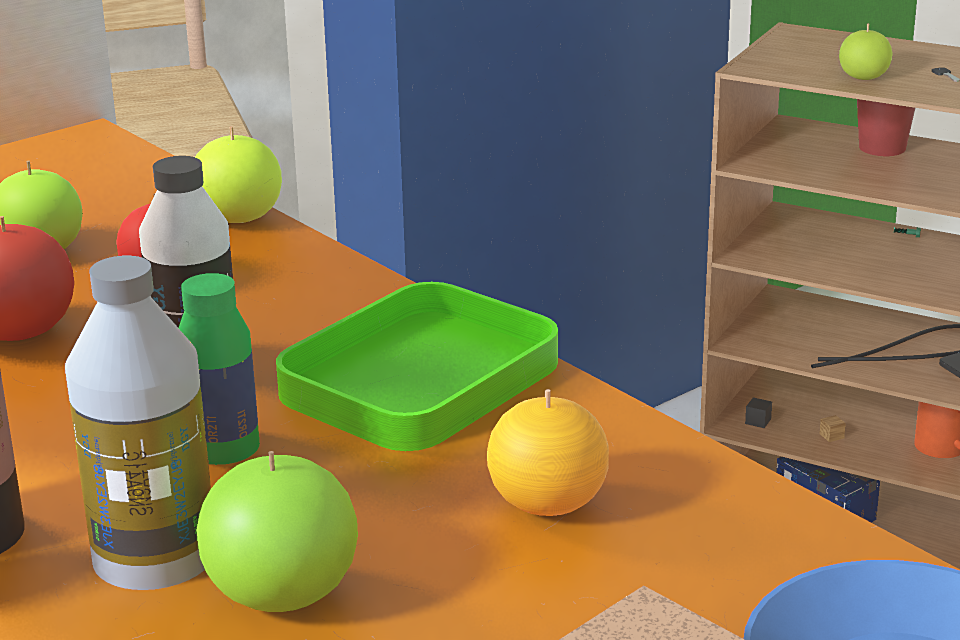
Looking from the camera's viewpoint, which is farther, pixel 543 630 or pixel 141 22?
pixel 141 22

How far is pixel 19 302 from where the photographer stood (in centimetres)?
113.6

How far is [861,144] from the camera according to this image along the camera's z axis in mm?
2368

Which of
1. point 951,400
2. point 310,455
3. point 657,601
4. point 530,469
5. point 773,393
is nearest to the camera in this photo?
point 657,601

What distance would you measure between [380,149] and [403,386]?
1275mm

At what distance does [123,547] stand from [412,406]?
0.23 meters

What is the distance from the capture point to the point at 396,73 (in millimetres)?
2266

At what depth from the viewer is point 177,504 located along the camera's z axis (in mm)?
905

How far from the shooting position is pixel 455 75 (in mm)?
2329

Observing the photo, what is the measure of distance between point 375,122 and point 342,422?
4.327 ft

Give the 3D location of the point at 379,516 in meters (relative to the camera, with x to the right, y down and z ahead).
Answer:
(-0.056, 0.109, 0.978)

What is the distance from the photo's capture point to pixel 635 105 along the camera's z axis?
101.26 inches

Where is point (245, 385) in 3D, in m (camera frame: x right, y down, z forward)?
(-0.135, 0.038, 1.018)

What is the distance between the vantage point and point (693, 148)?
2688 mm

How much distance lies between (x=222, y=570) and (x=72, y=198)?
490 mm

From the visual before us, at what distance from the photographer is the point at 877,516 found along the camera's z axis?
100.07 inches

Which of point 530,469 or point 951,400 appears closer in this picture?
point 530,469
